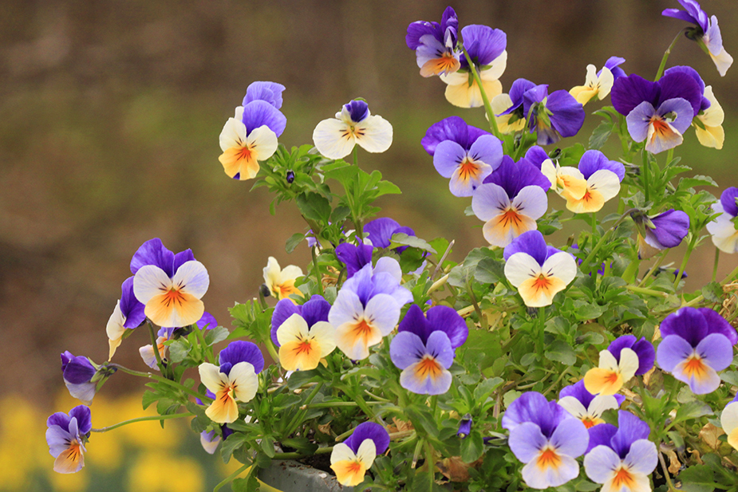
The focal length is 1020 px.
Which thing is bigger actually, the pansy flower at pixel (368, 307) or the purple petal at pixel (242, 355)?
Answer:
The pansy flower.
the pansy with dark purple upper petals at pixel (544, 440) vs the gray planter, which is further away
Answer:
The gray planter.
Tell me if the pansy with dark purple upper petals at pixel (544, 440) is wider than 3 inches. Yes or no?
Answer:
No.
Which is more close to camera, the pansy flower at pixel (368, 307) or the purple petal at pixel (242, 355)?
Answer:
The pansy flower.
